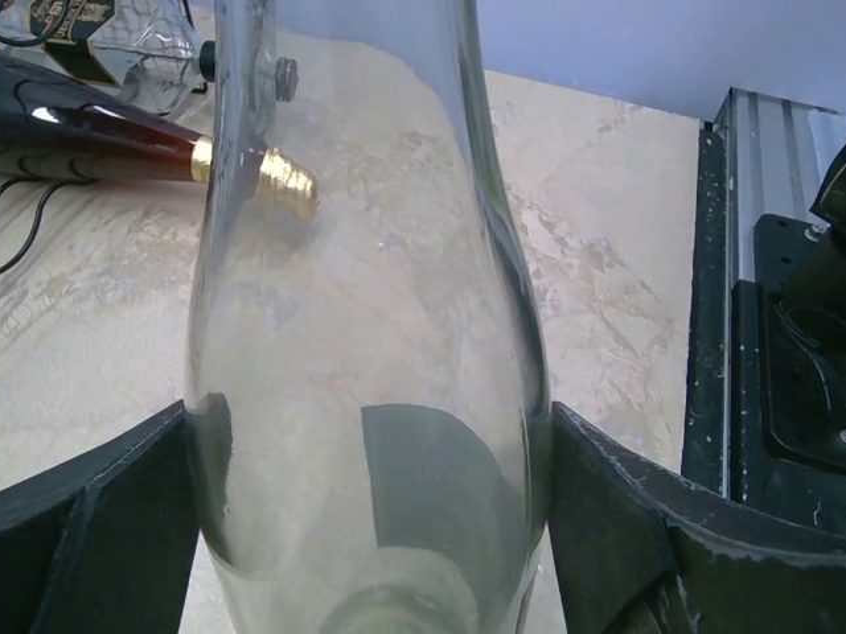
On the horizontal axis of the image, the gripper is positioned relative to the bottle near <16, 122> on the right.
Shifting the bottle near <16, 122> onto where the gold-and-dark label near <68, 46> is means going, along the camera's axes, 0 centimetres to the right, 7 centimetres up and 5 centimetres forward.
